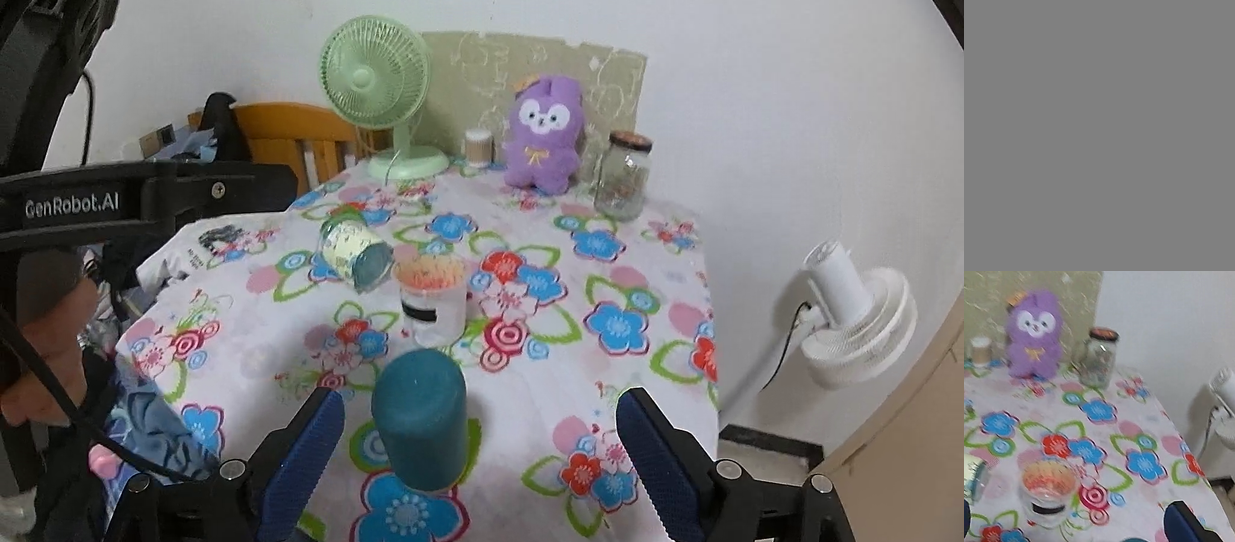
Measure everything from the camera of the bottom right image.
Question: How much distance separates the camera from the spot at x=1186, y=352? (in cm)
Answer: roughly 84.3 cm

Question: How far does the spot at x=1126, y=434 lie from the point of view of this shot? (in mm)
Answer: roughly 531 mm

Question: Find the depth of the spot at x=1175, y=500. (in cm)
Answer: roughly 41.0 cm

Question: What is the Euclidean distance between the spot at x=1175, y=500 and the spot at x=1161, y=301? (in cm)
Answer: roughly 56.4 cm

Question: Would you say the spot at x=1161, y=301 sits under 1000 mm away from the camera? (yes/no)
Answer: yes

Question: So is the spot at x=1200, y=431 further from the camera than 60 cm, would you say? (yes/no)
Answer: yes

